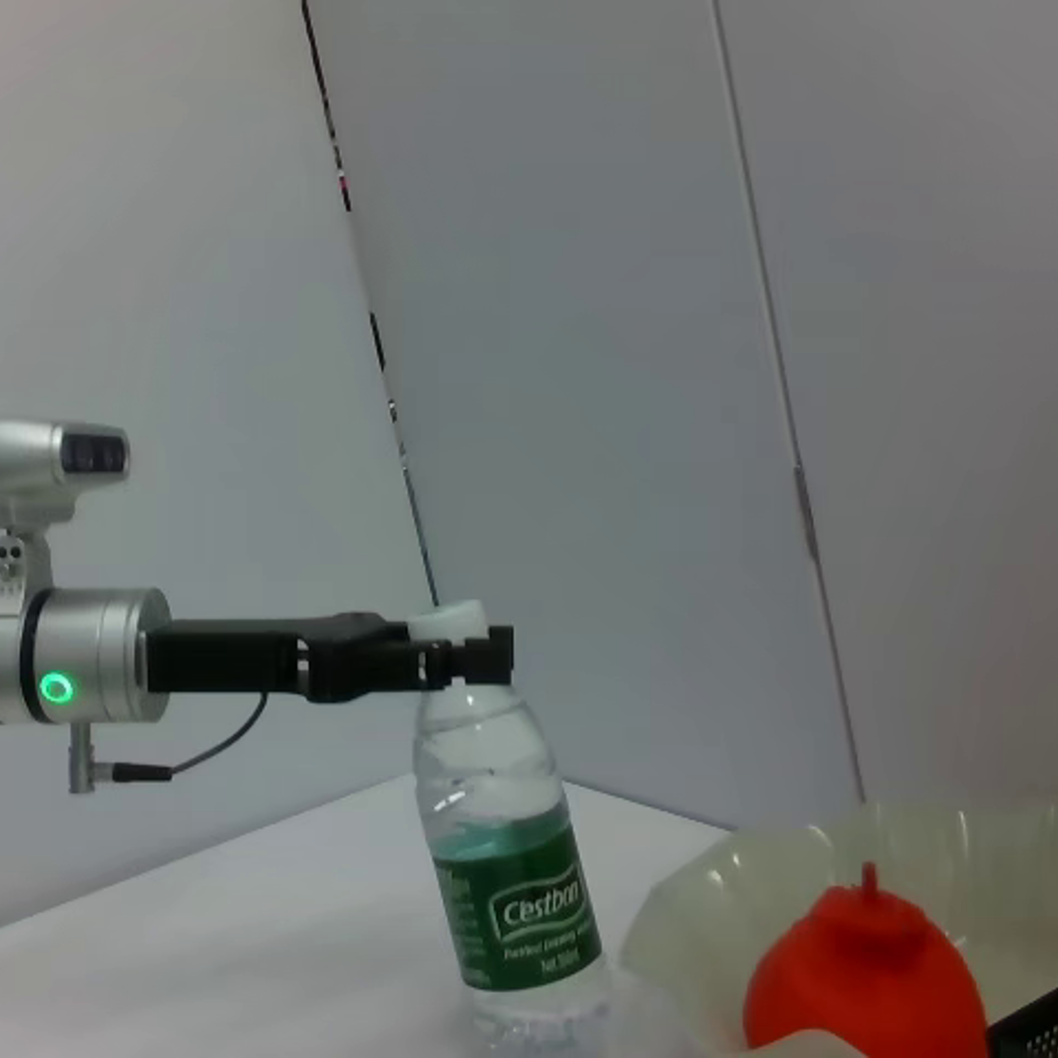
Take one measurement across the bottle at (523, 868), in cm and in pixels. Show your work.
Actual size: about 5.7 cm
Endpoints: (441, 889), (578, 855)
Apparent size = sqrt((578 - 441)^2 + (889 - 855)^2) = 141 px
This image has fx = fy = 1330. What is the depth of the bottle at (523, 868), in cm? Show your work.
Depth = focal length * actual size / apparent size = 1330 * 5.7 / 141 = 53.8 cm
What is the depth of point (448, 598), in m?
1.010
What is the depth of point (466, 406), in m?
0.918
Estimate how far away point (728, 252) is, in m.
0.662
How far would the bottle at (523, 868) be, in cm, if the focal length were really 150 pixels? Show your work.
Depth = focal length * actual size / apparent size = 150 * 5.7 / 141 = 6.1 cm
